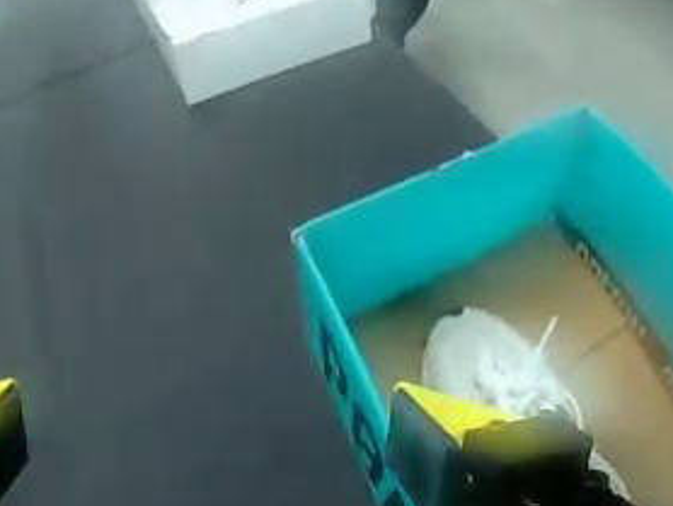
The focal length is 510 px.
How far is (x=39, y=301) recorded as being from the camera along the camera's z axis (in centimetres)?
48.3

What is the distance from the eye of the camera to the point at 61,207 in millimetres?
559

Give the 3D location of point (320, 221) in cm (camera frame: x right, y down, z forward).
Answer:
(-1.0, -2.0, 33.3)

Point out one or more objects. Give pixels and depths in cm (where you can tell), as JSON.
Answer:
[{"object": "white box", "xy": [243, 6]}, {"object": "pale sneaker", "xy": [495, 359], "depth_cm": 34.8}]

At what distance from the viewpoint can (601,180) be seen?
0.41 metres

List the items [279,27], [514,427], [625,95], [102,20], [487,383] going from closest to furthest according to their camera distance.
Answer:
[514,427], [487,383], [279,27], [102,20], [625,95]

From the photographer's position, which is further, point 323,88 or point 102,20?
point 102,20

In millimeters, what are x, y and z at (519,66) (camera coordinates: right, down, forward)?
(785, -727, 1916)

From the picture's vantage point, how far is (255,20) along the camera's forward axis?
602 millimetres

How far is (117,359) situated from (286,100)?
38.9 cm

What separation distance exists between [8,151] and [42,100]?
0.390 ft

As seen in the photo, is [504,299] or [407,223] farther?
[504,299]

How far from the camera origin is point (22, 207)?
0.56 m

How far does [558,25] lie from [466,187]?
7.229 ft

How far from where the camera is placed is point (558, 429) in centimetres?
8.7

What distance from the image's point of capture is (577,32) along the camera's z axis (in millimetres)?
2058

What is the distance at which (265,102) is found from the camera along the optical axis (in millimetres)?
646

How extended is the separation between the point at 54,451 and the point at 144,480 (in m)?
0.09
